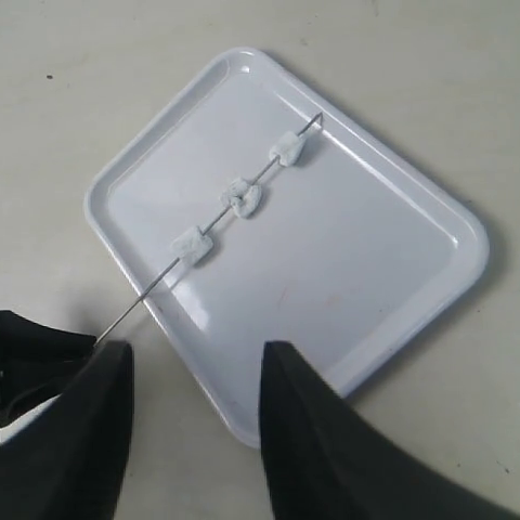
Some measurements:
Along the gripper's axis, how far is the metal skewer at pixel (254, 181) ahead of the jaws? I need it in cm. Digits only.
28.3
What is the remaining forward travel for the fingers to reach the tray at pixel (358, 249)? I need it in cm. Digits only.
21.7
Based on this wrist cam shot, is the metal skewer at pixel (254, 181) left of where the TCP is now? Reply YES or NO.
NO
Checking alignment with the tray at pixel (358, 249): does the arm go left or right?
right
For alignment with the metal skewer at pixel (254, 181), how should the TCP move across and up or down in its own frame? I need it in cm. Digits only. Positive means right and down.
(4.3, 2.7)
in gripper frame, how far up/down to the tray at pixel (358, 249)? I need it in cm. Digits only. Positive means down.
5.6
